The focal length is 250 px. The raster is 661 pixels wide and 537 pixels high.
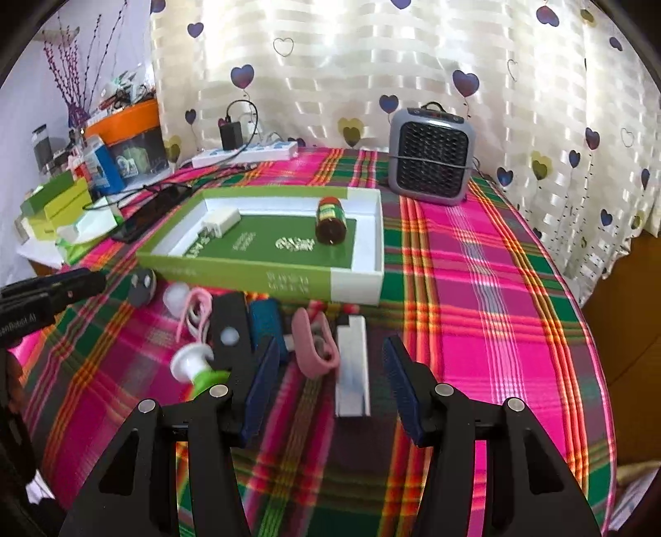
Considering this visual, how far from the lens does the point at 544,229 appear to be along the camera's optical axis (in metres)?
0.507

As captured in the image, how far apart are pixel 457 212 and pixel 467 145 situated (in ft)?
0.321

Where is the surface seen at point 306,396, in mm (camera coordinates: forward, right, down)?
(147, -14, 75)

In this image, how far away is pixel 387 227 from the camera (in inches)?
11.21

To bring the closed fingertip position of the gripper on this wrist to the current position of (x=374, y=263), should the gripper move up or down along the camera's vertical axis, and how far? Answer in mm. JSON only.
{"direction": "up", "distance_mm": 49}

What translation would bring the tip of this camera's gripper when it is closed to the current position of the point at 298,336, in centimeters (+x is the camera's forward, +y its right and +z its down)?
(2.9, -2.0, 0.2)

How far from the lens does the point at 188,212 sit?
28.4 cm

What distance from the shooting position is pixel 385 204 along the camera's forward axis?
1.062 ft

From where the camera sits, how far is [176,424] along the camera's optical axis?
0.060 m

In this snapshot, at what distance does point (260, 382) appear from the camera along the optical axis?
85 mm

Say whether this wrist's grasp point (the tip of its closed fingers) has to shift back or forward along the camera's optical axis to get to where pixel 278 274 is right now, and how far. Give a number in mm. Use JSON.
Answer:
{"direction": "forward", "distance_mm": 60}

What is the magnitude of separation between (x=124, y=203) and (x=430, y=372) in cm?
61.3

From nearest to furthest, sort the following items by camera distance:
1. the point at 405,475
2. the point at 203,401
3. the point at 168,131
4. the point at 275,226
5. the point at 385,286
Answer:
the point at 203,401 → the point at 405,475 → the point at 385,286 → the point at 275,226 → the point at 168,131

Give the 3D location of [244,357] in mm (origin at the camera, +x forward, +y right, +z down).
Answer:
(144, -51, 49)

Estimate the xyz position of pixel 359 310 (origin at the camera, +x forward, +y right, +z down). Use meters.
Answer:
(0.196, 0.024, 0.026)

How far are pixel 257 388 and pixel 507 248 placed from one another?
0.312m

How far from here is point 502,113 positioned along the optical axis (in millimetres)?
359

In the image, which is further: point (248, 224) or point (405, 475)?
point (248, 224)

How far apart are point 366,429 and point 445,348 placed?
8.3 cm

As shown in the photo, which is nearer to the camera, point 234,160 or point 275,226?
point 275,226

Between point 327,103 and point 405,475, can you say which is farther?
point 327,103

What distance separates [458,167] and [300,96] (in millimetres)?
402

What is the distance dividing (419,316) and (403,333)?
0.022 metres

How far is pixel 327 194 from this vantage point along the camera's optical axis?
0.290m

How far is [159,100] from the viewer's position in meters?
0.392

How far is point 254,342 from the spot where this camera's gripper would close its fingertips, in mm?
58

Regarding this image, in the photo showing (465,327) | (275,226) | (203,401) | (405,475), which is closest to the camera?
(203,401)
